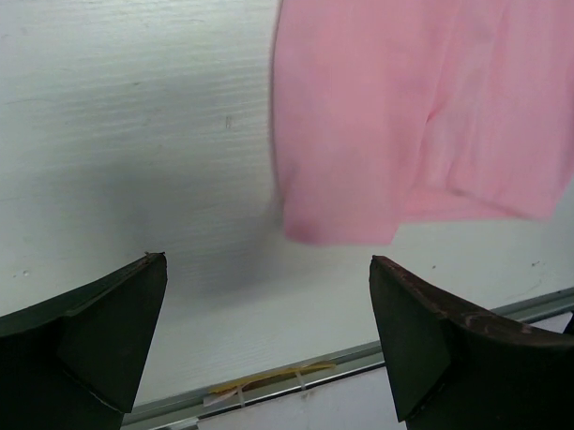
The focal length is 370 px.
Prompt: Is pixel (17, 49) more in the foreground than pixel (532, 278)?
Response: yes

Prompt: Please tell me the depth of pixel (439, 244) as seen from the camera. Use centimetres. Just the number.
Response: 28.6

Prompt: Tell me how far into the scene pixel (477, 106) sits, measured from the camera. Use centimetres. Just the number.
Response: 23.8

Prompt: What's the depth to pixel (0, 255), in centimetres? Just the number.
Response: 19.4

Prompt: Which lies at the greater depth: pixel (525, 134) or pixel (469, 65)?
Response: pixel (525, 134)

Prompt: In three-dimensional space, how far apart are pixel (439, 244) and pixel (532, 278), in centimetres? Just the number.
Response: 12.7

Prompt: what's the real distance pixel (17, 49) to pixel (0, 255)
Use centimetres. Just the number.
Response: 10.8

